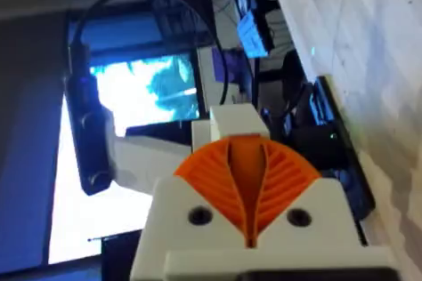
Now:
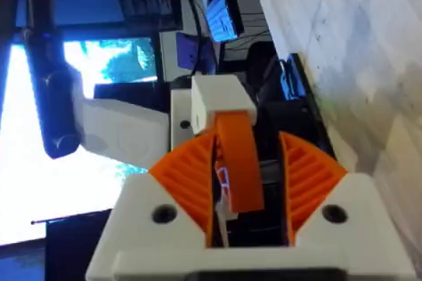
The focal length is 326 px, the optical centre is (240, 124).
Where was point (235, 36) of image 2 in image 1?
[266, 53]
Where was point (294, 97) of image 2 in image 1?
[323, 121]
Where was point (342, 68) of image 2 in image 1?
[366, 91]
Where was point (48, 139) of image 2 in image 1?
[84, 177]
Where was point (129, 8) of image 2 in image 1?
[166, 28]
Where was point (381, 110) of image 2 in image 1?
[409, 142]
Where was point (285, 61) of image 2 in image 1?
[313, 85]
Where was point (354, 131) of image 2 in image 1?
[384, 159]
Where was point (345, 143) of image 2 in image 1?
[376, 170]
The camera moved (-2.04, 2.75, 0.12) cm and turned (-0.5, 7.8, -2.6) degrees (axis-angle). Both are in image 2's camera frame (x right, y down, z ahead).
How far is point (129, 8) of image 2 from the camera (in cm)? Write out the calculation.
Match in image 1: (166, 28)
Lens distortion: small
Corrected for the turn = (166, 28) rotated by (0.5, -7.8, 2.6) degrees = (122, 16)
Shift in y = 16 - 8 = 8 px, too small to triangulate
Estimated depth: about 96.9 cm
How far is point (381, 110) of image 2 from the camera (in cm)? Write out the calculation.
Match in image 1: (409, 142)
Lens distortion: small
Corrected for the turn = (409, 142) rotated by (0.5, -7.8, 2.6) degrees = (355, 144)
Shift in y = 144 - 110 = 34 px
Pixels from centre = 144 - 124 = 20 px
Depth = (focal length * move down - pixels from centre * move ahead) / shift = (326 * 2.75 - 20 * 0.12) / 34 = (896.5 - 2.4) / 34 = 894.1 / 34 = 26.3 cm
